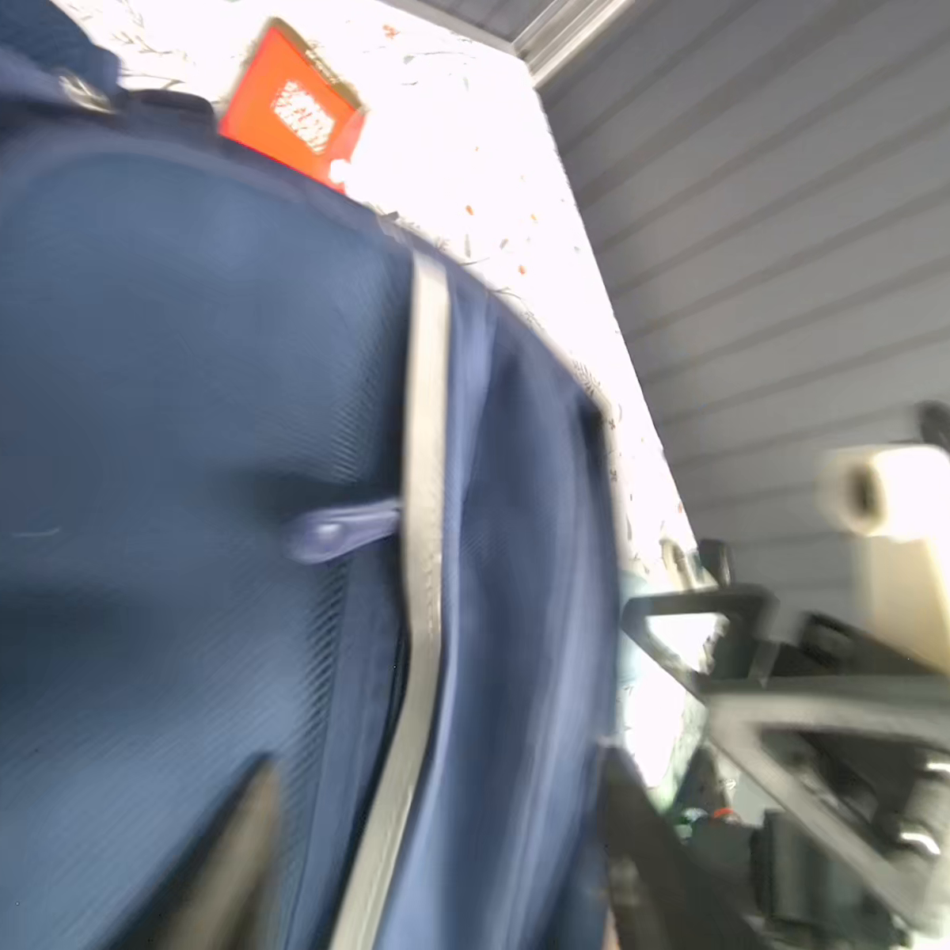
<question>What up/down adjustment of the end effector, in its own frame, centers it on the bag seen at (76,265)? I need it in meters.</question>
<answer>up 0.074 meters</answer>
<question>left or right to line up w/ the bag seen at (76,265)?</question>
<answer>left</answer>
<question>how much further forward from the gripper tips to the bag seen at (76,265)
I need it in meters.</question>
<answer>~0.062 meters</answer>
